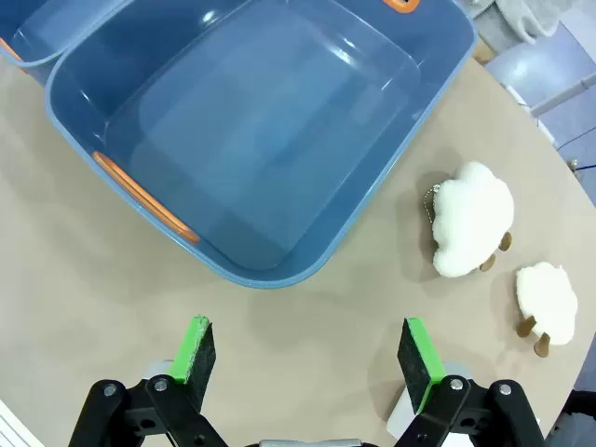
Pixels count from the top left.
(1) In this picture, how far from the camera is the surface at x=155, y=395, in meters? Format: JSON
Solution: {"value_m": 0.082}
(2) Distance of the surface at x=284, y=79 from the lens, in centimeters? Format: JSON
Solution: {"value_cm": 26.0}
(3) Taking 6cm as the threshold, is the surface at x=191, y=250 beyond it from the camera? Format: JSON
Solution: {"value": true}
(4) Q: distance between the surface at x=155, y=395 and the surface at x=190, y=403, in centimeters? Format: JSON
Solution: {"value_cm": 1.1}
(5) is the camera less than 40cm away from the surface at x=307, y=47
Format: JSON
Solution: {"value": true}
